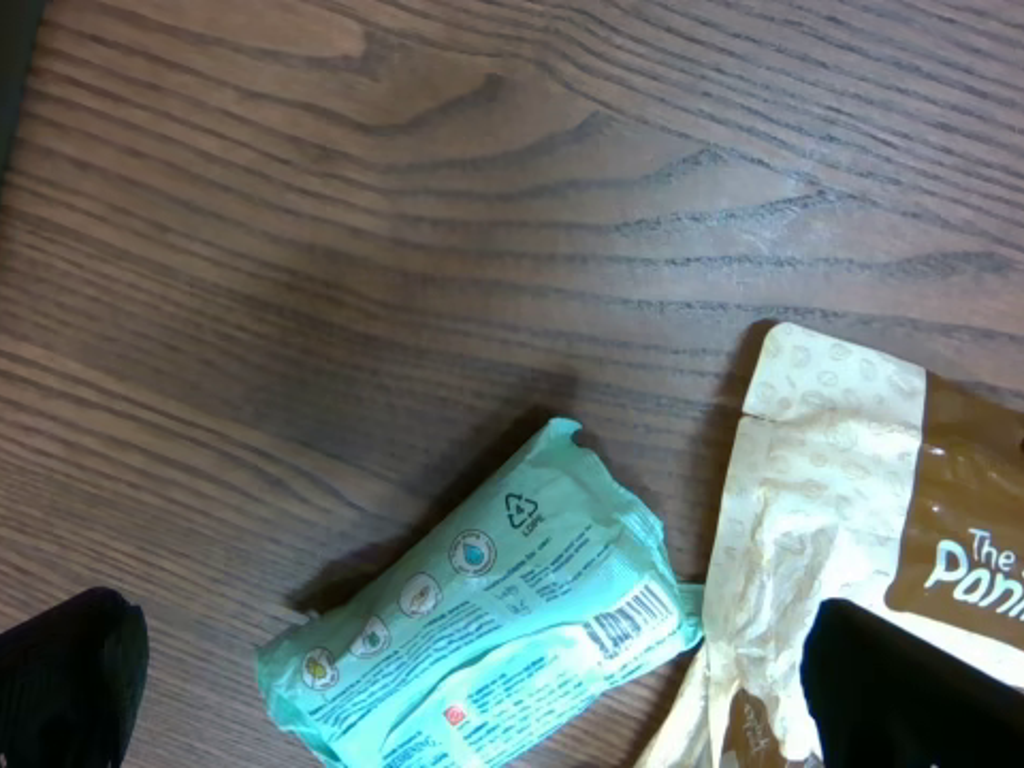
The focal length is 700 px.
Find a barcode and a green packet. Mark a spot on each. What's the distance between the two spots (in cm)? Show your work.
Barcode: at (617, 628), depth ≈ 19.7 cm
Green packet: at (532, 606), depth ≈ 19.4 cm
Gap in the image plane ≈ 2.6 cm
Depth gap = 19.7 − 19.4 = 0.3 cm
Total distance = √(gap in the image plane² + depth gap²) = √(2.6² + 0.3²) = 2.6 cm
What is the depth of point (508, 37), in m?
0.187
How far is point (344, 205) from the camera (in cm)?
20.1
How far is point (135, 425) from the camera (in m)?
0.222
